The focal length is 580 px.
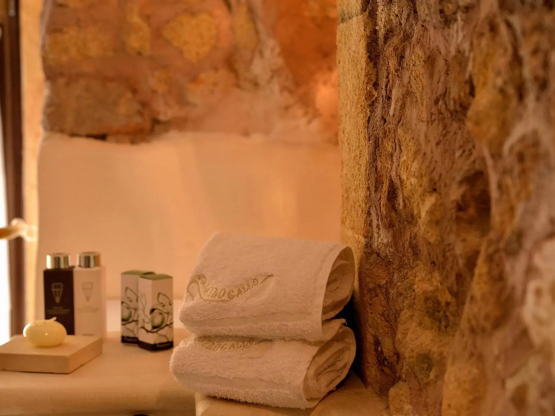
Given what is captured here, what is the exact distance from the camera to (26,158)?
1924 mm

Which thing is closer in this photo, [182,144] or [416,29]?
[416,29]

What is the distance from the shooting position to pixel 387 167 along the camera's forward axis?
2.27ft

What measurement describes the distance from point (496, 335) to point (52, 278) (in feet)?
2.60

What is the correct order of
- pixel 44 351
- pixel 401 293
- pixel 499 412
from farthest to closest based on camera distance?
1. pixel 44 351
2. pixel 401 293
3. pixel 499 412

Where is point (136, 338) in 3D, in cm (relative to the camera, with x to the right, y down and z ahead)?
(-25, 23, 102)

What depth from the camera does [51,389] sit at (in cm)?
81

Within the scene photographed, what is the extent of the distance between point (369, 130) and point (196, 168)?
672 mm

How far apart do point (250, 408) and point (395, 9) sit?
1.61ft

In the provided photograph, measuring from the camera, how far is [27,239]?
163 cm

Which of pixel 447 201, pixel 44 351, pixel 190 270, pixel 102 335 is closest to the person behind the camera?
pixel 447 201

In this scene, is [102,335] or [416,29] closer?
[416,29]

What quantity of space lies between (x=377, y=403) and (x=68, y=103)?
102cm

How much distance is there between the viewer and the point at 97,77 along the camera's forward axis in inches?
53.8

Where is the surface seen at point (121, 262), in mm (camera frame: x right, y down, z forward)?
(-360, 126, 1341)

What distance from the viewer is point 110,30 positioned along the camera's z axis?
4.47 ft

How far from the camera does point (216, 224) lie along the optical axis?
4.42 feet

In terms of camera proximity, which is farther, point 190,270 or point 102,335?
point 190,270

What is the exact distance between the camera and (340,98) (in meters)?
0.93

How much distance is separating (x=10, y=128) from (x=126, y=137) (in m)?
0.66

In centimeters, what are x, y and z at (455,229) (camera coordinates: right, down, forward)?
(16, 2, 52)

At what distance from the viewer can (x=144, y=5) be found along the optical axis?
136cm

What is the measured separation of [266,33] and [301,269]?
2.66 feet
